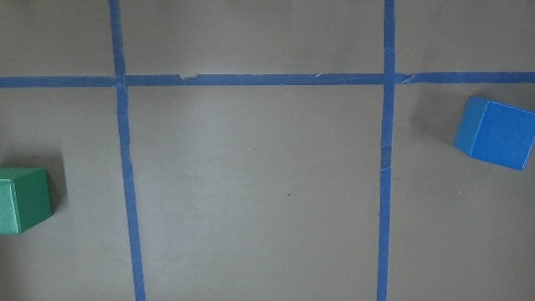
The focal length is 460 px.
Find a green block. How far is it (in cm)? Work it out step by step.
Pixel: (25, 199)
Endpoints: (26, 168), (26, 230)
Apparent size = 230 - 168 = 62 px
True size ≈ 5.7 cm
Distance from the camera = focal length × true size / apparent size = 460 × 5.7 / 62 = 42.3 cm
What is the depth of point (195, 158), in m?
0.437
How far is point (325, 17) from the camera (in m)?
0.407
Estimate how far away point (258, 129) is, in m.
0.430
